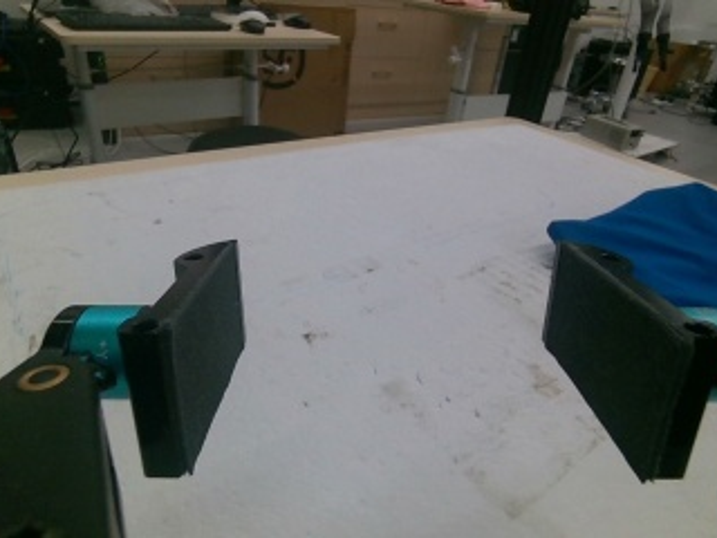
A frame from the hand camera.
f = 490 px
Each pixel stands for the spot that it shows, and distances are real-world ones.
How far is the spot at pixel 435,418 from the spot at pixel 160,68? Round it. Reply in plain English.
219 cm

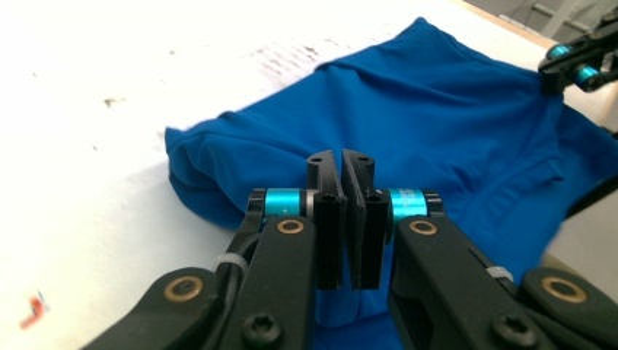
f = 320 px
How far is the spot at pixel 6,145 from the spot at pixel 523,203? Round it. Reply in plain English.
33 cm

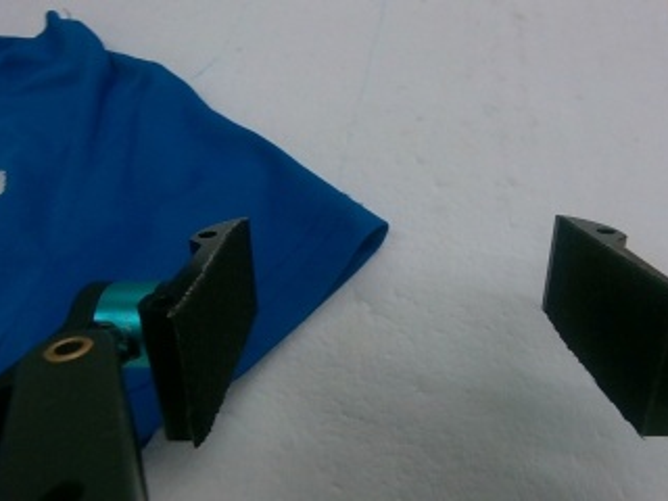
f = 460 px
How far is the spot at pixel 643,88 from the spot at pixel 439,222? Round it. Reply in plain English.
10 cm

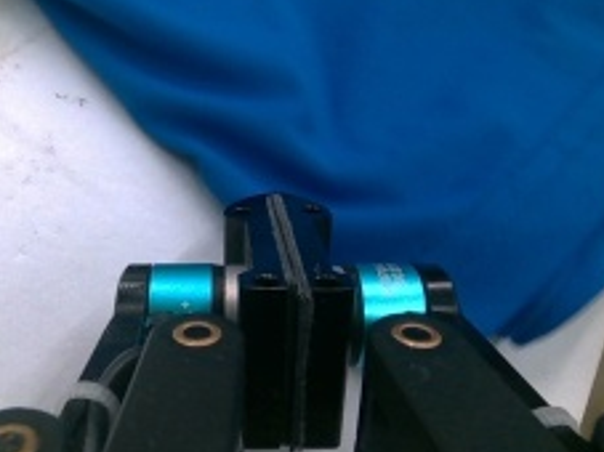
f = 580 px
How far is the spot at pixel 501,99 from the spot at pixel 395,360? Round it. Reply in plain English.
11 cm

